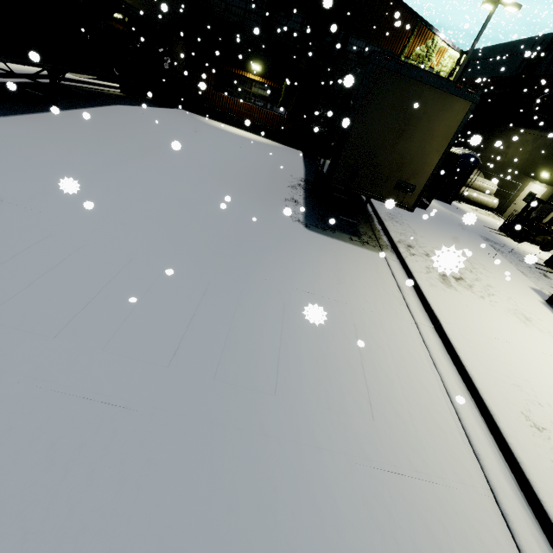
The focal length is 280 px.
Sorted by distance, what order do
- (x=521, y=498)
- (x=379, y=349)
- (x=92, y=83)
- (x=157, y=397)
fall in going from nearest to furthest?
(x=157, y=397) < (x=521, y=498) < (x=379, y=349) < (x=92, y=83)

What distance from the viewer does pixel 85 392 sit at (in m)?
2.97

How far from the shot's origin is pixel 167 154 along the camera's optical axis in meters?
9.65

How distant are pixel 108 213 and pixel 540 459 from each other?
27.1ft

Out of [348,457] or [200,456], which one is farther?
[348,457]

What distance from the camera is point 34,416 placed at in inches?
106

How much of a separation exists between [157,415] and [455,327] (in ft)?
18.7

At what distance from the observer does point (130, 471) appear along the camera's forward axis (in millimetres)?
2568

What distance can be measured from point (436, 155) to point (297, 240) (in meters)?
3.99

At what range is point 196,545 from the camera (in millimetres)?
2320

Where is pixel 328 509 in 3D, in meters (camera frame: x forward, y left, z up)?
(2.79, -0.53, -2.35)

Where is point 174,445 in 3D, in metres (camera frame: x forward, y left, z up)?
(2.83, 1.05, -1.73)

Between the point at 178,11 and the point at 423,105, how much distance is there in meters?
19.0

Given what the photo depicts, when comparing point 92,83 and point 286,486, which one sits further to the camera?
point 92,83

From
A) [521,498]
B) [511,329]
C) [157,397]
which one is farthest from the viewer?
[511,329]

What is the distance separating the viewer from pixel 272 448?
3084 mm

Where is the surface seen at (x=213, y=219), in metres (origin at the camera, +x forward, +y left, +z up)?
(6.93, 1.57, 1.44)

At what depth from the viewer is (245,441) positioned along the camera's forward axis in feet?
10.1

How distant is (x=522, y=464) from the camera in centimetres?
357

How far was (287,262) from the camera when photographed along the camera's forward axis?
6.33 m

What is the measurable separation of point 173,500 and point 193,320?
7.14 ft

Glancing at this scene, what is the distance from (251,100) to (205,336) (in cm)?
2067
